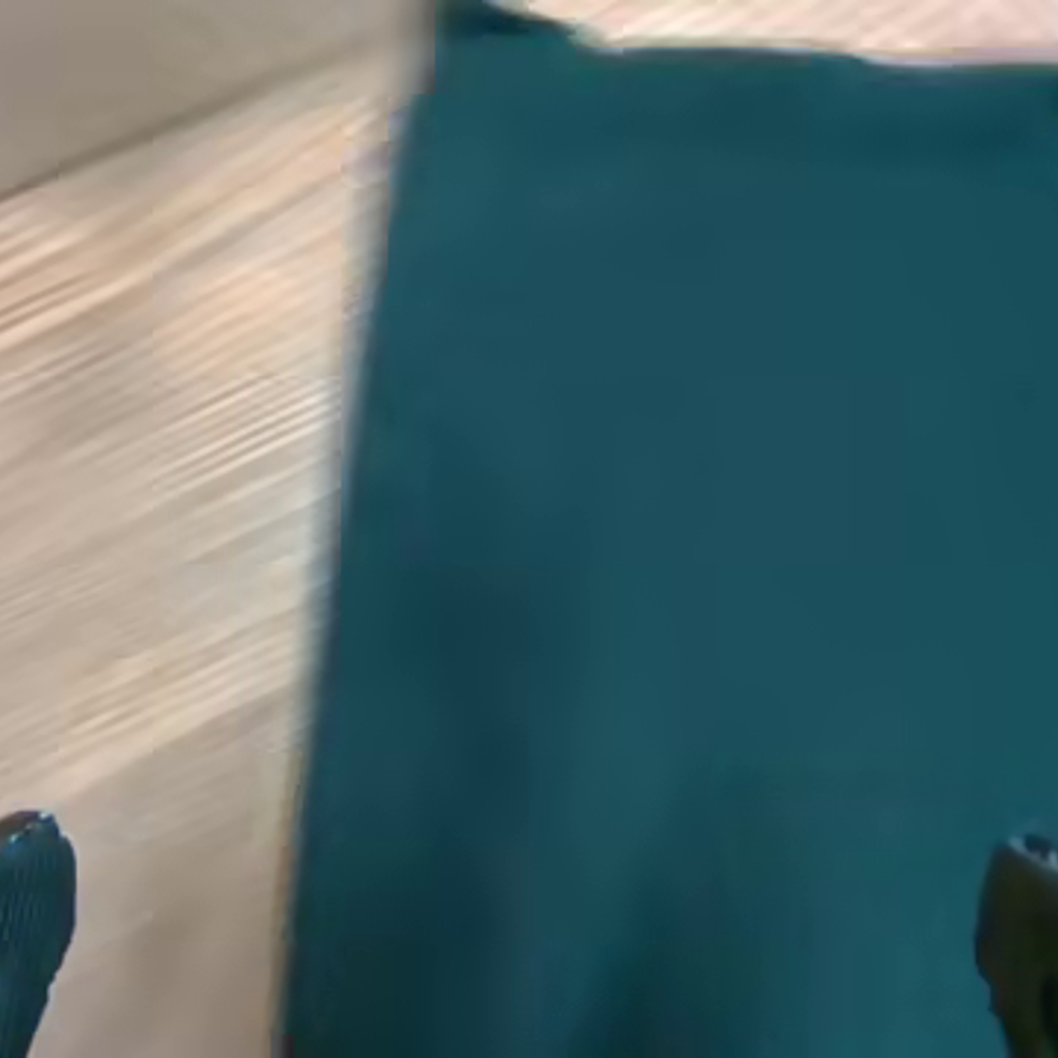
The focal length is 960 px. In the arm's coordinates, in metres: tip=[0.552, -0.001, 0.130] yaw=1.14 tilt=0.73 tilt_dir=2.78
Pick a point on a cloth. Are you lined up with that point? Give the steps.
Cloth: pixel (903, 533)
Where the gripper would land, going straight down: (565, 826)
Gap right in the image ≈ 0.085 m
Gap up in the image ≈ 0.070 m
Image right, in the arm's axes = (cos(yaw), sin(yaw)) = (cos(1.14), sin(1.14)) = (0.418, 0.909)
Image up, in the arm's axes = (-sin(yaw), cos(yaw)) = (-0.909, 0.418)
Move = gap right * image right + gap up * image up = 0.085 * (0.418, 0.909) + 0.070 * (-0.909, 0.418) = (-0.028, 0.107) m
Target = tip + move = (0.552, -0.001) + (-0.028, 0.107) = (0.524, 0.106) m
Distance to move = sqrt((-0.028)^2 + 0.107^2) = 0.111 m
Lined up (within 0.02 m)? 0.111 >= 0.02, so no
